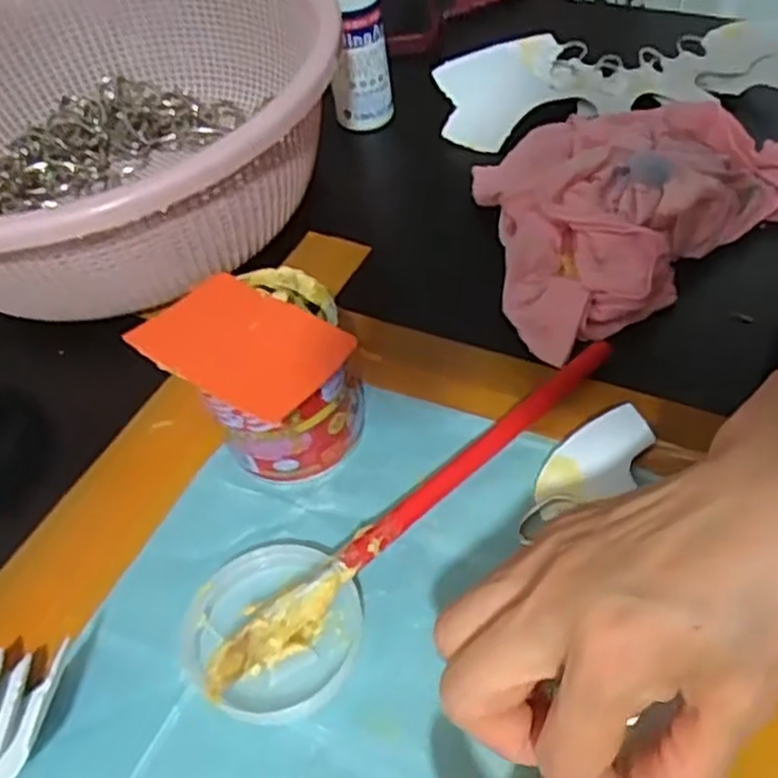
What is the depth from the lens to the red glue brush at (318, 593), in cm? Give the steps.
Opposite edges: (205, 676), (605, 358)
Actual size across the line of sight ≈ 21.4 cm
Apparent size = sqrt((605 - 205)^2 + (676 - 358)^2) = 511 px
Focal length ≈ 770 px
Distance from the camera = focal length * actual size / apparent size = 770 * 21.4 / 511 = 32.2 cm
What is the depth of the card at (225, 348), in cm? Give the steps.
Opposite edges: (124, 338), (356, 343)
Actual size across the line of sight ≈ 9.2 cm
Apparent size = sqrt((356 - 124)^2 + (343 - 338)^2) = 232 px
Distance from the camera = focal length * actual size / apparent size = 770 * 9.2 / 232 = 30.5 cm
